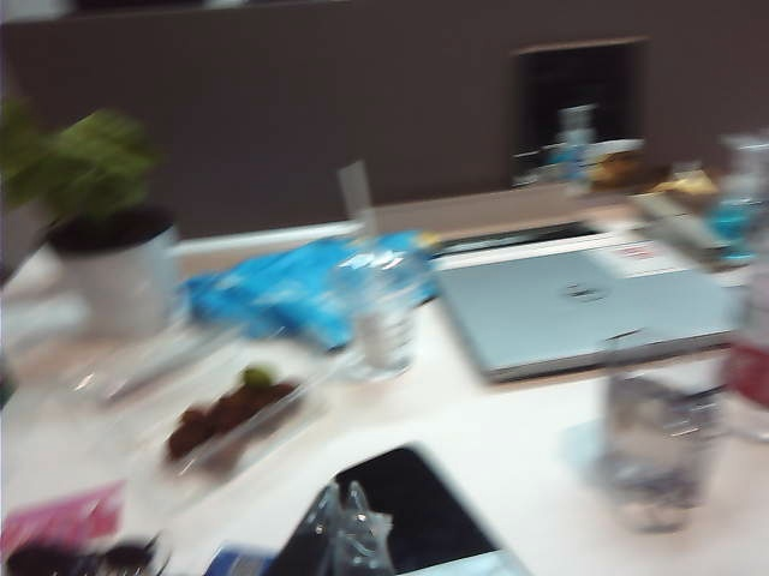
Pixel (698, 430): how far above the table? 87 millimetres
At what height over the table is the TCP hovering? 257 millimetres
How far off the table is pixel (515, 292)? 20 millimetres
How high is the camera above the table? 335 millimetres
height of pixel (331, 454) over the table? 0 millimetres
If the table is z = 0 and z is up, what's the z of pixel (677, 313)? 21 millimetres
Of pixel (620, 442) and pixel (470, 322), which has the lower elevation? pixel (470, 322)
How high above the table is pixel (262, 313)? 23 millimetres
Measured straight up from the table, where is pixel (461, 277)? 19 millimetres
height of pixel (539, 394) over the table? 0 millimetres
